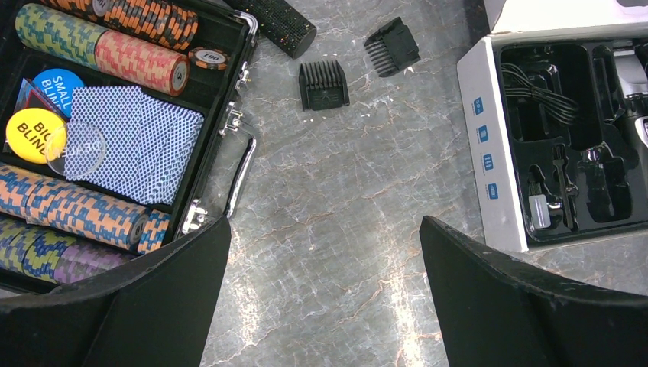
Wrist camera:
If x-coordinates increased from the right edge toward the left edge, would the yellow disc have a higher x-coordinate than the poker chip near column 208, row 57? yes
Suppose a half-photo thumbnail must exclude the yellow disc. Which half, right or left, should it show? right
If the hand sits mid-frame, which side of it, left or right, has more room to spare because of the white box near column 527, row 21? left
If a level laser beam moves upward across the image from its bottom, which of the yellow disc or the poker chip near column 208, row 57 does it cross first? the yellow disc
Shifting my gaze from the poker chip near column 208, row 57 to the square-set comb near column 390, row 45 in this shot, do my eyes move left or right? right
